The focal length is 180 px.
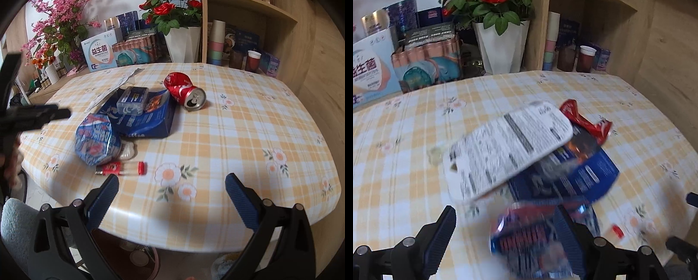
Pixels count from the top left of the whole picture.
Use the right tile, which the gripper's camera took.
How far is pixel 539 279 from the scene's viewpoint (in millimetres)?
149

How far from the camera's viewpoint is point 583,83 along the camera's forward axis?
525mm

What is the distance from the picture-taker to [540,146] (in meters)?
0.192

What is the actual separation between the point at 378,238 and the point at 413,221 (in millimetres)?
66

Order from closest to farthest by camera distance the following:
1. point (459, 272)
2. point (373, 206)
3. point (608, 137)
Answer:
point (459, 272) < point (373, 206) < point (608, 137)

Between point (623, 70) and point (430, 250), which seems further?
point (623, 70)

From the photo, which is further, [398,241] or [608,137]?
[608,137]

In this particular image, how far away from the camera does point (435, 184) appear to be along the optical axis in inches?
8.64

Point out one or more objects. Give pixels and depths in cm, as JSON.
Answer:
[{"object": "white printed card", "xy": [507, 149], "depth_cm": 20.2}]

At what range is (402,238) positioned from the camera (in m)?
0.153

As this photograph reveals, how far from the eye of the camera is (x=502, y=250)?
149mm

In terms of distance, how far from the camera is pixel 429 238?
64 millimetres

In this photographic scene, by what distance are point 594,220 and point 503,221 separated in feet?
0.326

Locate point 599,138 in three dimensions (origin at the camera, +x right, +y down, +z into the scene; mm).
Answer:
(121, -5, 270)

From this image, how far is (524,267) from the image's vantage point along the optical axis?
0.143 metres

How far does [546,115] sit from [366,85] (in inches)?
23.89

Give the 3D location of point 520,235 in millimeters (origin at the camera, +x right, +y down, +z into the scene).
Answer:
(-3, 96, 157)

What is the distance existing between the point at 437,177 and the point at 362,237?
156 millimetres
